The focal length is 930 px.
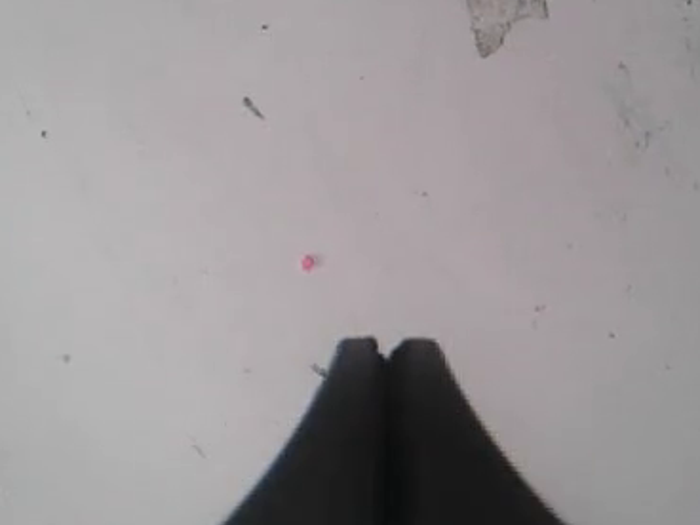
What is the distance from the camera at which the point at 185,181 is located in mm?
255

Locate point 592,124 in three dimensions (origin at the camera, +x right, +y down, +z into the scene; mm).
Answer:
(66, -37, 252)

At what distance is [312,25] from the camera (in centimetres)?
24.5

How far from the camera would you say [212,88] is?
249mm

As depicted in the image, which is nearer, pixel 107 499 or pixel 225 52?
pixel 225 52

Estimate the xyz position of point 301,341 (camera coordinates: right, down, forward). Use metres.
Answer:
(-0.013, 0.022, 0.266)

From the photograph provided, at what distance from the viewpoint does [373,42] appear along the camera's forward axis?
246mm

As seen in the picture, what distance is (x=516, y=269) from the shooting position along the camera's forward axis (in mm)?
261

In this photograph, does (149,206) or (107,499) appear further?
(107,499)

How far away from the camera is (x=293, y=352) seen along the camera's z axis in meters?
0.267

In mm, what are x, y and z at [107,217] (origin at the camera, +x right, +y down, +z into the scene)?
(-66, -12, 257)

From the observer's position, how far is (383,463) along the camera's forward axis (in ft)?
0.303

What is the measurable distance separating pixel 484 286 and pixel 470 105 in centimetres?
5.1

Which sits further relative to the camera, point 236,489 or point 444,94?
point 236,489

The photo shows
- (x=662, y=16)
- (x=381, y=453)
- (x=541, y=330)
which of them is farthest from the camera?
(x=541, y=330)

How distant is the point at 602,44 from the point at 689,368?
0.094 metres

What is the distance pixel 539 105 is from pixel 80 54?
124mm

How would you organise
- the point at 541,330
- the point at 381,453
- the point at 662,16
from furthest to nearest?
1. the point at 541,330
2. the point at 662,16
3. the point at 381,453

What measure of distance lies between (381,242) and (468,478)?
0.175 metres

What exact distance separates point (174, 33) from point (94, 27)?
21 millimetres

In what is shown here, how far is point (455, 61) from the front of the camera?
0.248 metres

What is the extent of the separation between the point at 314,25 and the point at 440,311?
0.283 feet

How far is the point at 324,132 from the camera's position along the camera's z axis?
0.827ft
